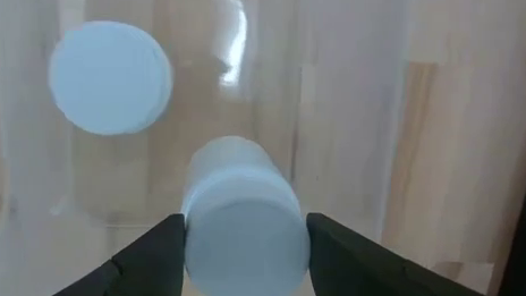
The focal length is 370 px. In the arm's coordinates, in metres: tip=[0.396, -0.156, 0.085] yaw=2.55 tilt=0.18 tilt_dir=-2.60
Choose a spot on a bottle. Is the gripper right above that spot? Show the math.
Bottle: at (242, 230)
Going straight down, the gripper lands at: (246, 226)
Error right in the picture: about -0.002 m
Error up in the picture: about 0.001 m
Picture right, in the arm's axes = (cos(yaw), sin(yaw)) = (cos(2.55), sin(2.55)) = (-0.830, 0.558)
Picture up, in the arm's axes = (-sin(yaw), cos(yaw)) = (-0.558, -0.830)
Move = error right * picture right + error up * picture up = -0.002 * (-0.830, 0.558) + 0.001 * (-0.558, -0.830) = (0.001, -0.002) m
Target = tip + move = (0.396, -0.156) + (0.001, -0.002) = (0.397, -0.158) m
Distance to move = sqrt(0.001^2 + (-0.002)^2) = 0.002 m
Lined up (within 0.02 m)? 0.002 < 0.02, so yes
